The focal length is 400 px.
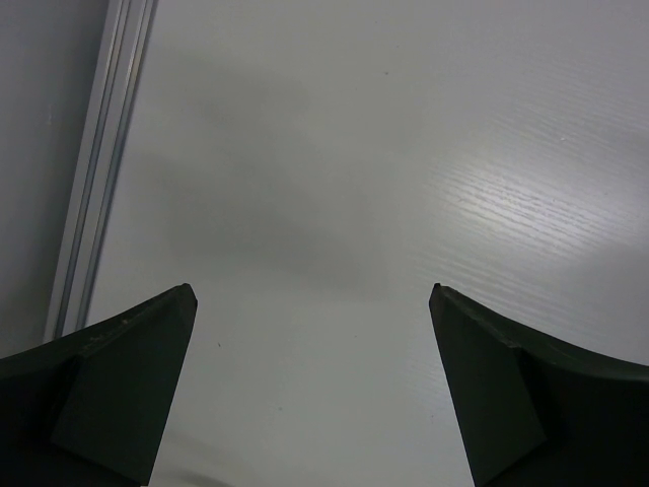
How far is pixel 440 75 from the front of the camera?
0.25m

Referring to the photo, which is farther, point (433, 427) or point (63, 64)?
point (63, 64)

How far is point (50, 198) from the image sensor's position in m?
0.35

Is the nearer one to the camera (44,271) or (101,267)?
(101,267)

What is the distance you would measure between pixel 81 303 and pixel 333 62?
27.5cm

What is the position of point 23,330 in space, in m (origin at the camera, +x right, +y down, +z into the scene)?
(-0.309, 0.087, 0.399)

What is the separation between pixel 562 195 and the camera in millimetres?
254

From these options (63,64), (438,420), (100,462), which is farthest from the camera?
(63,64)

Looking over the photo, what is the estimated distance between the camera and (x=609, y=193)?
0.819 feet

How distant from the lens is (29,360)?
0.262ft

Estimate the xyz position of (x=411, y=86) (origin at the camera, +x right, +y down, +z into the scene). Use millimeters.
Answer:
(53, -101, 254)

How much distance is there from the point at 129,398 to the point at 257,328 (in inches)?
7.90

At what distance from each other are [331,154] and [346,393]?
176 millimetres

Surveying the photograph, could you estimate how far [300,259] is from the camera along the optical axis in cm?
28.5

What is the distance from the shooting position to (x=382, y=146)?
0.26 meters

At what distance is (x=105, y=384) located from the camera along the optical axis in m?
0.09

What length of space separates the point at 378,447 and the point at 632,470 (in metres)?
0.28
